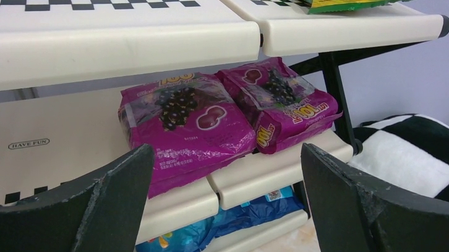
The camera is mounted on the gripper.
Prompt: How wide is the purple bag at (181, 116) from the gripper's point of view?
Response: Approximately 12.9 cm

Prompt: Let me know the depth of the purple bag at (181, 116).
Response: Approximately 30.8 cm

